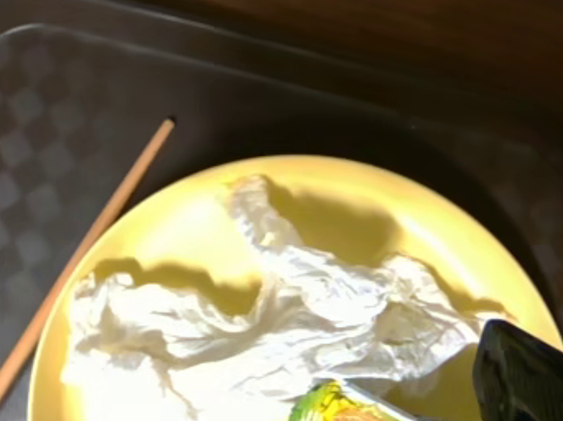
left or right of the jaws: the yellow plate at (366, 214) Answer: To reach the yellow plate at (366, 214), the hand has to go right.
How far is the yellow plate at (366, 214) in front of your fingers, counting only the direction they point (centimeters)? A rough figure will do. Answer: Only counting the approach direction, the yellow plate at (366, 214) is forward of the fingertip plane by 10 cm.
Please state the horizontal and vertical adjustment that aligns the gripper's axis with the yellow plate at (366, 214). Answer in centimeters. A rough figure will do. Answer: In the end effector's frame, pointing the fingers straight at the yellow plate at (366, 214) calls for a shift of 6 cm to the right and 3 cm down.
